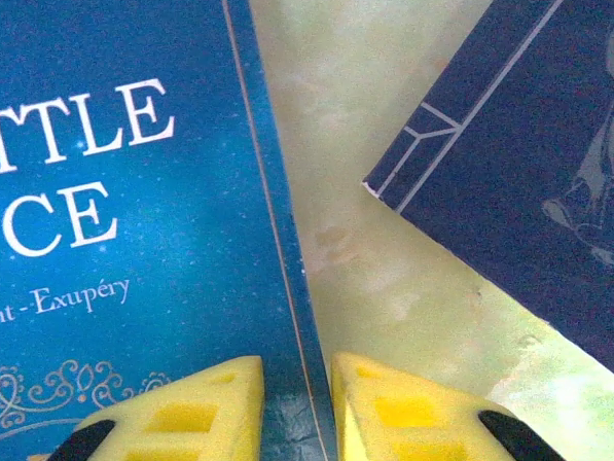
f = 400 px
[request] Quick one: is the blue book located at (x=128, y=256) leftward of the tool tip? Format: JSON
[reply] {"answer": true}
